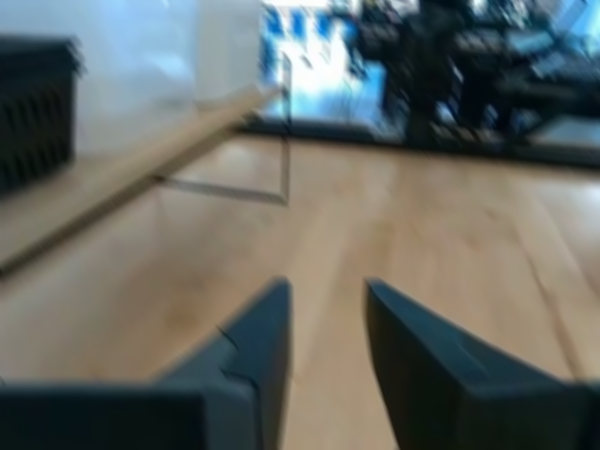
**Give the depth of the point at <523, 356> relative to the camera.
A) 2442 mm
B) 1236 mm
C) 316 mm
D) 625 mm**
C)

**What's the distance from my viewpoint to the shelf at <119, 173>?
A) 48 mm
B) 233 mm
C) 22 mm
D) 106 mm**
B)

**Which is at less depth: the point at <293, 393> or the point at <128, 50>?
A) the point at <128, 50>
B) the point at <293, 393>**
A)

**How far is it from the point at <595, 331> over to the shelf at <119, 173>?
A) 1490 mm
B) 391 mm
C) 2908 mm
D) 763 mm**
B)

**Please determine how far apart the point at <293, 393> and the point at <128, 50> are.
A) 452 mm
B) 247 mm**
B)

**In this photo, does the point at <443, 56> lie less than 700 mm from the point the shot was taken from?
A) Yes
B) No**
A)

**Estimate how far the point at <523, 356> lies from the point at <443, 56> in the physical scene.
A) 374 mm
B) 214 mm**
A)

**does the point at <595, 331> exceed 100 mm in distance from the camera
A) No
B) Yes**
B)

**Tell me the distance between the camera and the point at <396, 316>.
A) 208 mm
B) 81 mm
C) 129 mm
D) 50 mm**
B)

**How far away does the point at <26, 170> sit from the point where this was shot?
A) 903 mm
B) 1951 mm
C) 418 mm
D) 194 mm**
D)

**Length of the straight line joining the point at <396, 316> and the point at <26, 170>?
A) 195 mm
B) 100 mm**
A)

